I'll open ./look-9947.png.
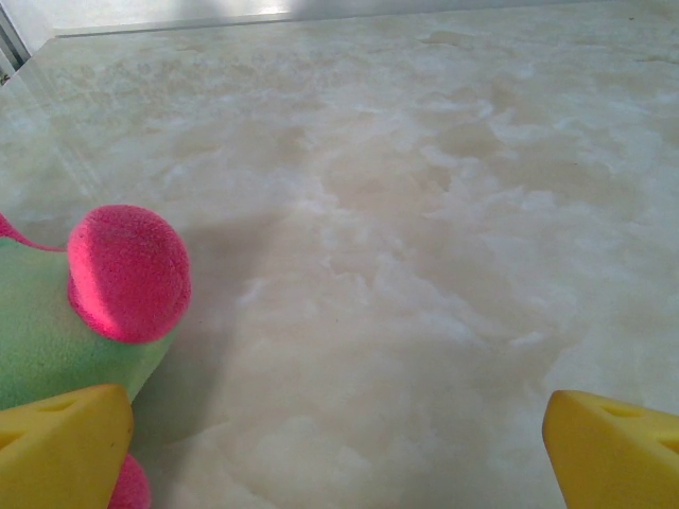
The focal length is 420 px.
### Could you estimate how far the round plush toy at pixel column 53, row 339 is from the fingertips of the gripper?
Roughly 85 millimetres.

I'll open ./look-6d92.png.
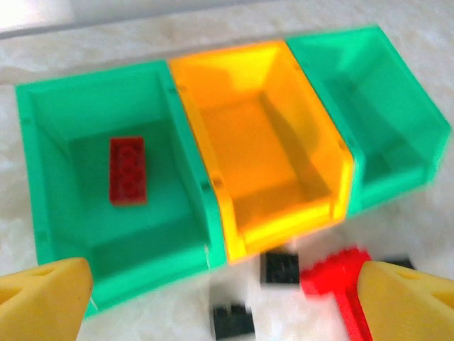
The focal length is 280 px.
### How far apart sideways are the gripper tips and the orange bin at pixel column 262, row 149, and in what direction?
43 millimetres right.

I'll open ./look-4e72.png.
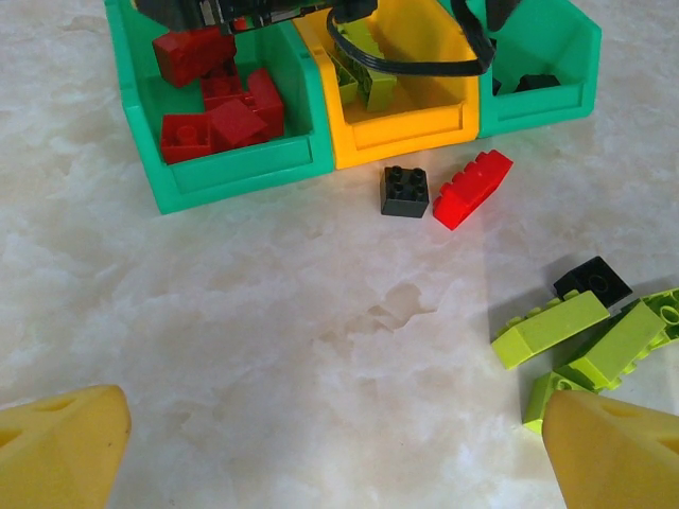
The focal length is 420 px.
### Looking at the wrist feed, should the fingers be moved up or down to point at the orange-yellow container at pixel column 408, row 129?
Up.

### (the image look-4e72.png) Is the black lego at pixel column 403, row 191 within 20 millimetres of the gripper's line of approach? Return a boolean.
False

